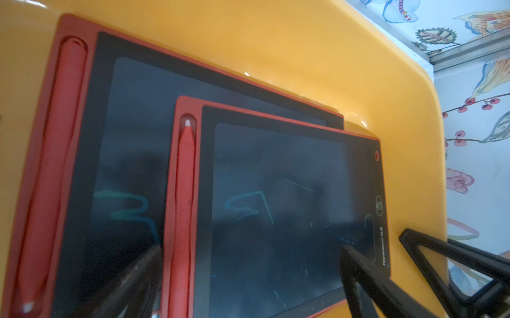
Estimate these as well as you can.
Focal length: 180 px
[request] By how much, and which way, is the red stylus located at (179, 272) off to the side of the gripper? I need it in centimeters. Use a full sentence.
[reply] The side offset from the fingertips to the red stylus located at (179, 272) works out to 4.0 centimeters left.
